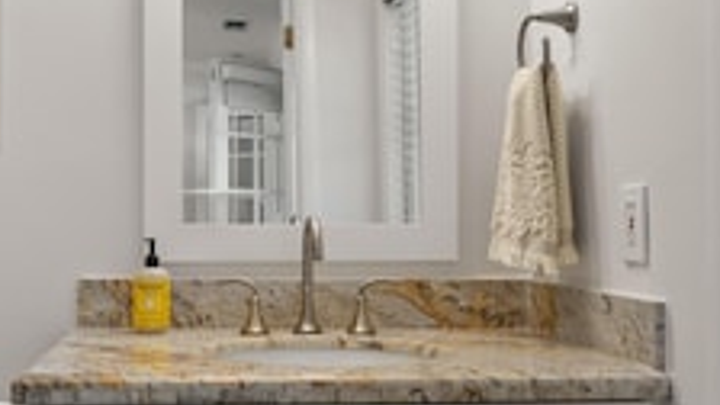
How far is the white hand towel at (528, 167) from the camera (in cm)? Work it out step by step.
Endpoints: (540, 56), (540, 277)
True size ≈ 37.7 cm
Size in the image = 277 - 56 = 221 px
Focal length ≈ 1070 px
Depth = focal length * true size / size in the image = 1070 * 37.7 / 221 = 182.5 cm
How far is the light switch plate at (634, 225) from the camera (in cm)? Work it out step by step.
Endpoints: (633, 183), (635, 267)
True size ≈ 13.0 cm
Size in the image = sqrt((635 - 633)^2 + (267 - 183)^2) = 84 px
Depth = focal length * true size / size in the image = 1070 * 13.0 / 84 = 165.6 cm
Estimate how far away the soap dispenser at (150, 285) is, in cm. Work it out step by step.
Endpoints: (150, 237), (150, 334)
True size ≈ 18.2 cm
Size in the image = 334 - 237 = 97 px
Depth = focal length * true size / size in the image = 1070 * 18.2 / 97 = 200.8 cm
